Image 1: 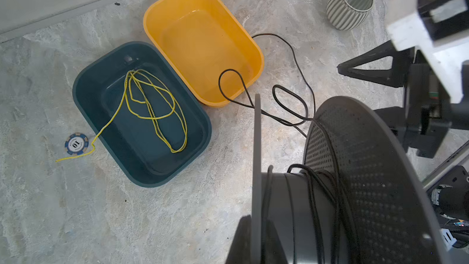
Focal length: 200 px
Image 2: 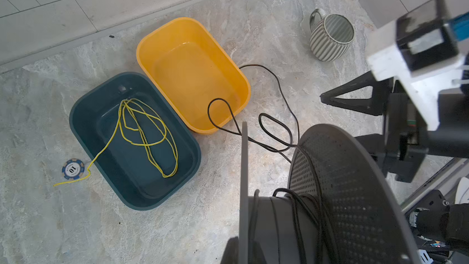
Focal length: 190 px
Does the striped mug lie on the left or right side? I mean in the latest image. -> right
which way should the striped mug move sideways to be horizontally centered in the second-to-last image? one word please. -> left
